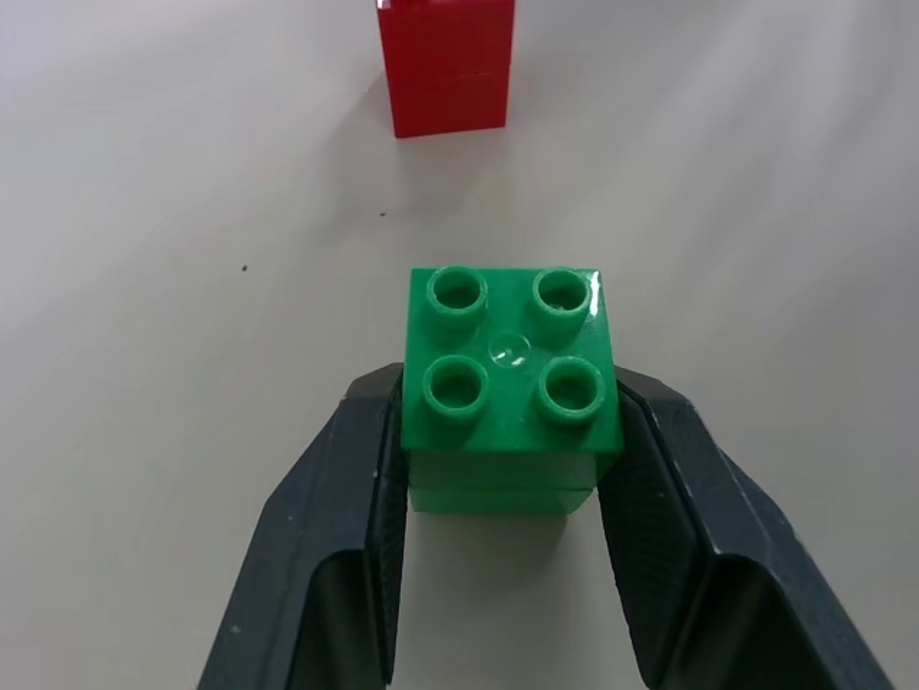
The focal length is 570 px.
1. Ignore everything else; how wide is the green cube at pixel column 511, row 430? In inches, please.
1.2 in
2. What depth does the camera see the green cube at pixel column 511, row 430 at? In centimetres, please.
7.7 cm
